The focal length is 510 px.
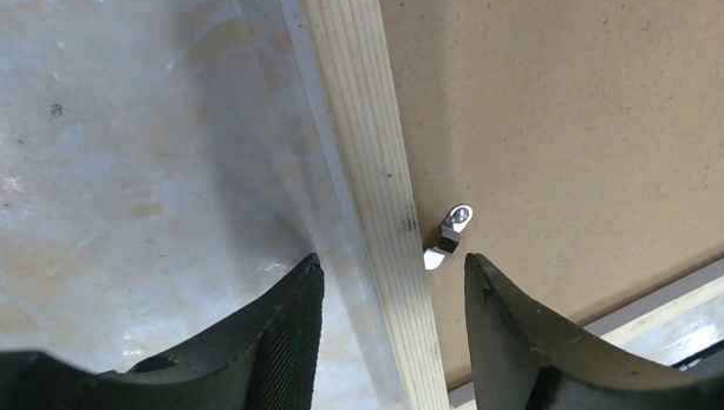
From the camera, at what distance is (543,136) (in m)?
0.158

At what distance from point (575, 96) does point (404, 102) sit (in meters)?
0.058

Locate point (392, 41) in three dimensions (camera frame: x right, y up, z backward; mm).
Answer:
(8, 40, -124)

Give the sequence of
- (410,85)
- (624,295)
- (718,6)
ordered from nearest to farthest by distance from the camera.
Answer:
(410,85) < (718,6) < (624,295)

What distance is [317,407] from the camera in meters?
0.194

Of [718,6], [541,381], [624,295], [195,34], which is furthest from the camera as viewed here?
[624,295]

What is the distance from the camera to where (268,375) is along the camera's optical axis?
8.1 centimetres

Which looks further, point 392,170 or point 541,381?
point 392,170

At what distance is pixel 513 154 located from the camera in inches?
6.20

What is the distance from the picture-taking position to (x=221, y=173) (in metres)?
0.127

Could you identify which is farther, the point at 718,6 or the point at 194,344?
the point at 718,6

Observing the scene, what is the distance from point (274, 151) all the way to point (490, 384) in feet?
0.244

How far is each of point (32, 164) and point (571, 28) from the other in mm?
137

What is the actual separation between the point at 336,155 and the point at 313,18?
1.35 inches

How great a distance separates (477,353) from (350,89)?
71 millimetres

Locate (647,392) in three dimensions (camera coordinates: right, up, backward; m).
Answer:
(0.025, -0.017, -0.043)

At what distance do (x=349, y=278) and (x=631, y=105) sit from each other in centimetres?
10.9

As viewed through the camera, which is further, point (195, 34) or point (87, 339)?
point (87, 339)

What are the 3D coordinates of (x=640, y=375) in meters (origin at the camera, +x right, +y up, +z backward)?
(0.035, -0.021, -0.062)

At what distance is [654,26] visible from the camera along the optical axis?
0.148 meters

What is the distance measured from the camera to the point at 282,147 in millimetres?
128

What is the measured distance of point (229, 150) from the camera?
0.408 feet

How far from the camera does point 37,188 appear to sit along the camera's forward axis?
11.5 cm
